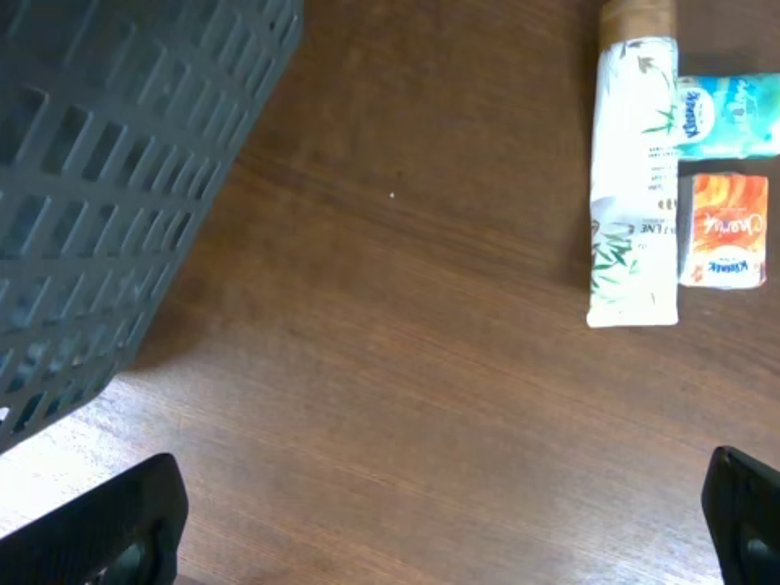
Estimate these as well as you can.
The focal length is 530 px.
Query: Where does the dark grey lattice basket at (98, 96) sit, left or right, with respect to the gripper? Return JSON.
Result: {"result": "left"}
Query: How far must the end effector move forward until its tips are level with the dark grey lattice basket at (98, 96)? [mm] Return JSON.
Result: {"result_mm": 141}
